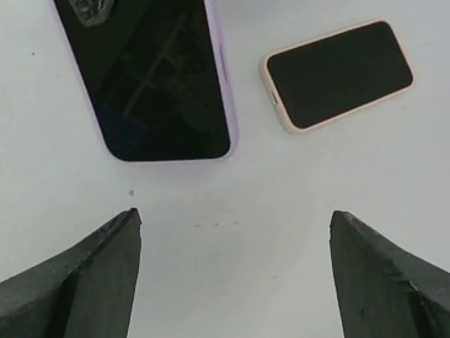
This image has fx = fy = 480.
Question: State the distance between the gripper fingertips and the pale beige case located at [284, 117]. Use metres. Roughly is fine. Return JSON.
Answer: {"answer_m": 0.27}

